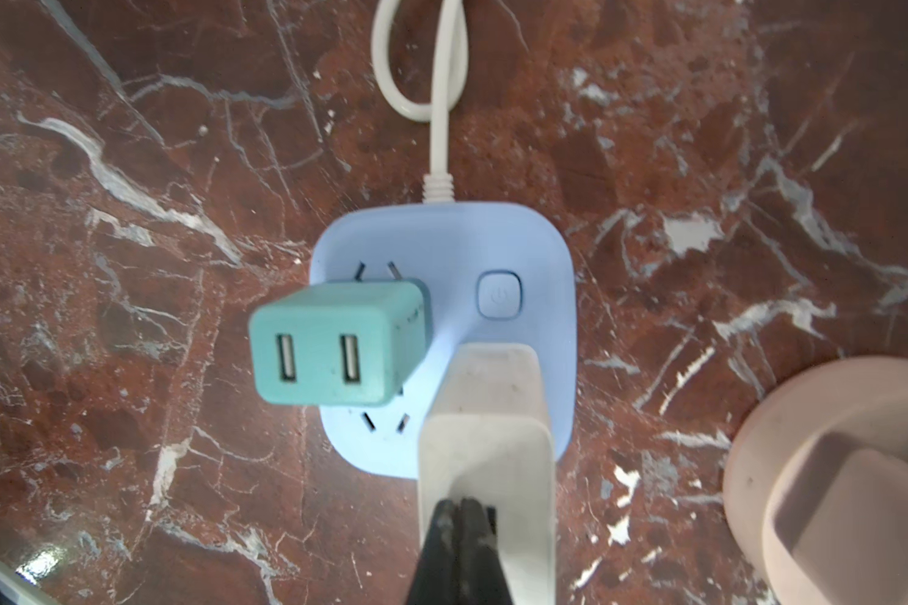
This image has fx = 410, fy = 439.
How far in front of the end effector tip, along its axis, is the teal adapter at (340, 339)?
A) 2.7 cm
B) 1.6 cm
A)
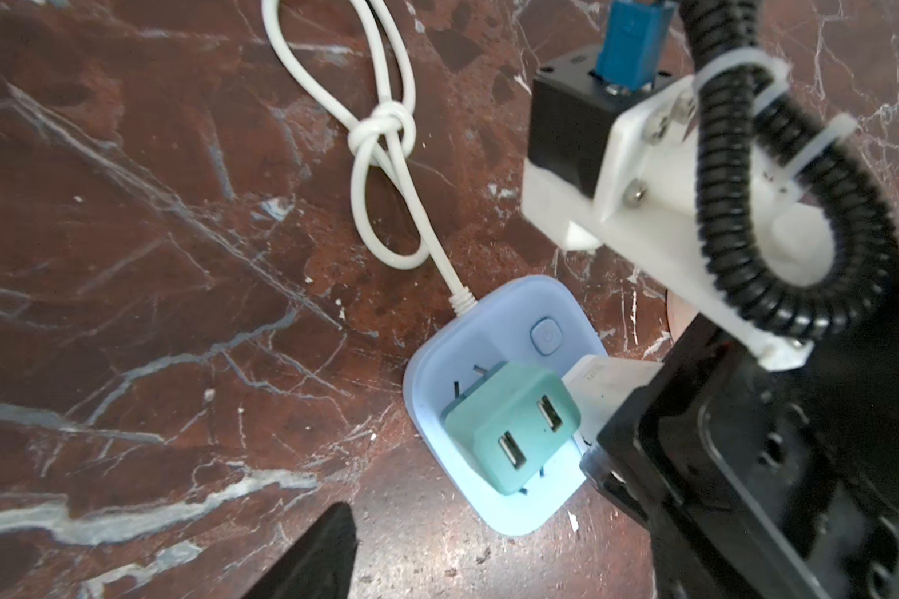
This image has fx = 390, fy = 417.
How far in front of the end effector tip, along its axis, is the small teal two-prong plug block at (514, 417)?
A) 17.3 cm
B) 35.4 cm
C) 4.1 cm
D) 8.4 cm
C)
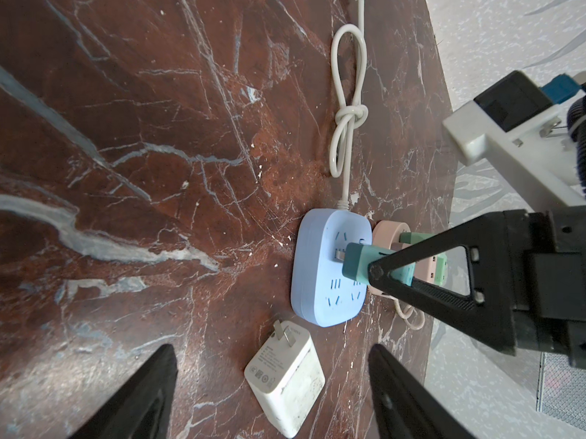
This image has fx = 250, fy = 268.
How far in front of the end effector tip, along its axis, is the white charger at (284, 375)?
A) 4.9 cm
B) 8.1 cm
A)
